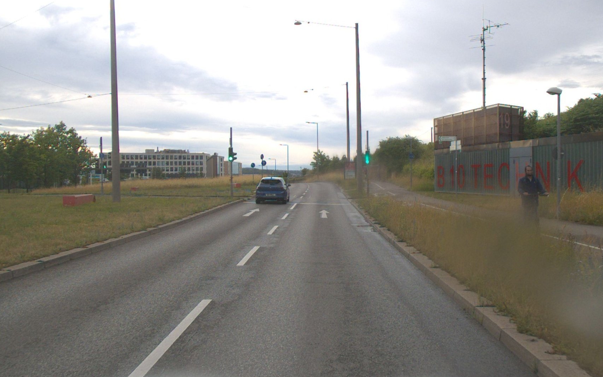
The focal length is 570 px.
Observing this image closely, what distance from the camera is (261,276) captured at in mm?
9076

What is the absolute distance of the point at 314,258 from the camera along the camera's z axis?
11.1 metres

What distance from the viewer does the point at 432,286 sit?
8.53m

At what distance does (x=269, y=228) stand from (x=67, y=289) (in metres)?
9.89

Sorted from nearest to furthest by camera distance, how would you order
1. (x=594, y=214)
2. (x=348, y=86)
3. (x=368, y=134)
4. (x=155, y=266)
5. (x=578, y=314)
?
1. (x=578, y=314)
2. (x=155, y=266)
3. (x=594, y=214)
4. (x=368, y=134)
5. (x=348, y=86)

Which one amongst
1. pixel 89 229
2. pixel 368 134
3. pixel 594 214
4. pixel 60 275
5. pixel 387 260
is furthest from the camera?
pixel 368 134

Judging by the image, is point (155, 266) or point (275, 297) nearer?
point (275, 297)

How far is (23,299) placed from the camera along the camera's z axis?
7.23 meters

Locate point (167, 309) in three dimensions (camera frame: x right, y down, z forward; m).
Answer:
(-1.56, 1.34, 6.72)

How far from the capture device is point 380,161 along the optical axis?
70815mm

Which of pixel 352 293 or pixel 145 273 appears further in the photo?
pixel 145 273

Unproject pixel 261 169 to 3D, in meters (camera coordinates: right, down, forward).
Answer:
(-4.73, -2.21, 68.15)

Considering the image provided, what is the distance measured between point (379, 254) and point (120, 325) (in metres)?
6.99

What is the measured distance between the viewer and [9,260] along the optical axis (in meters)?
9.33

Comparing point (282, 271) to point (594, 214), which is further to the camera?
point (594, 214)

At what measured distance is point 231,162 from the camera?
3677cm

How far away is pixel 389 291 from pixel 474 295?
1.31 meters

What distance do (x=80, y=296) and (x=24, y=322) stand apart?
4.58ft

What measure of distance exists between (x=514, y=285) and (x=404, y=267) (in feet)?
9.65

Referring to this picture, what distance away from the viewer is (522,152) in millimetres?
30983

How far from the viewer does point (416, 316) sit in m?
6.56

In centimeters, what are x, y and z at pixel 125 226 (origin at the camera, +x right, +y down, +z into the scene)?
(-462, 95, 1520)

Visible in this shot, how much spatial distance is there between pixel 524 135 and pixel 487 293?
31019mm
